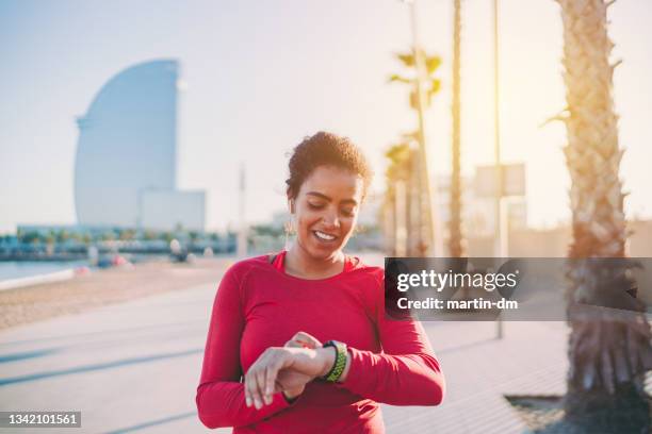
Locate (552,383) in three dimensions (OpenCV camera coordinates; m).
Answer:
(2.26, 1.66, 5.21)

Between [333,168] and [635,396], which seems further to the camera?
[635,396]

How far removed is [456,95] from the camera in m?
12.1

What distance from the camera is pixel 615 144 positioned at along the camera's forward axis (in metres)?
4.08

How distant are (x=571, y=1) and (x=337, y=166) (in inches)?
146

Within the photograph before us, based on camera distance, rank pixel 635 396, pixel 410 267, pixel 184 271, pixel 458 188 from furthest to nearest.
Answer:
pixel 184 271 > pixel 458 188 > pixel 635 396 > pixel 410 267

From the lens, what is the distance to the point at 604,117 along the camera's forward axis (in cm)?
409

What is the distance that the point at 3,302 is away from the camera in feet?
40.3

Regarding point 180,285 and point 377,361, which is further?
point 180,285

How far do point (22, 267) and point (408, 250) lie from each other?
93.6 feet

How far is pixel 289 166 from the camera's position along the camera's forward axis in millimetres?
1673

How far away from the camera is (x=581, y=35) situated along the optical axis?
421 centimetres

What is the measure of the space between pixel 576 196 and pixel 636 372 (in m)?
1.41

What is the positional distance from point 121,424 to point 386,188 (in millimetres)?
37732

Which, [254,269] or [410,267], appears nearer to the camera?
[254,269]

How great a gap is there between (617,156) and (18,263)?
158ft

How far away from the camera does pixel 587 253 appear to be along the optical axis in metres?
4.09

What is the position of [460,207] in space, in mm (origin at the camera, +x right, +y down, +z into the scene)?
(3215, -216, 12445)

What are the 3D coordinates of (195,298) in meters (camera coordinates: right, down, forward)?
(-3.24, 2.02, 12.96)

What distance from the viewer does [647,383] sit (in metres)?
5.04

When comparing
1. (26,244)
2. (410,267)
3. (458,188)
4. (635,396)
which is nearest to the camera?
(410,267)

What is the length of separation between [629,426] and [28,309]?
11.1 metres

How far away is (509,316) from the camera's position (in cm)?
910
